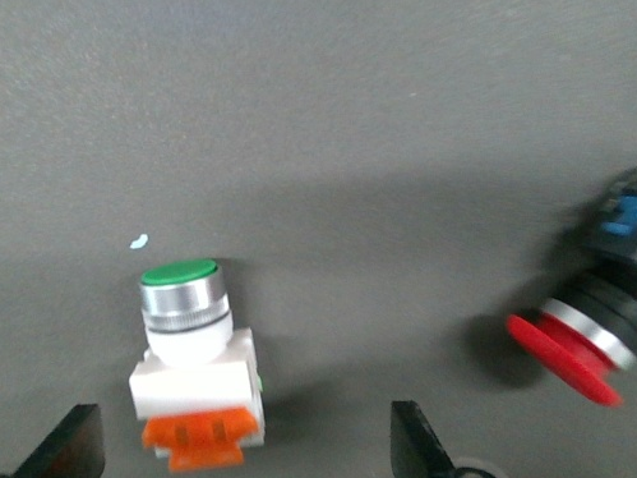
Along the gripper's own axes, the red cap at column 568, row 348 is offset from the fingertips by 0.100 m right, 0.032 m up and 0.009 m back.
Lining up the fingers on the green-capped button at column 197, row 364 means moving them 0.016 m left and 0.026 m up.
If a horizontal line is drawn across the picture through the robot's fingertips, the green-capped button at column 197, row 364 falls above it.
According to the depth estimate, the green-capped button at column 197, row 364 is 0.156 m from the camera.
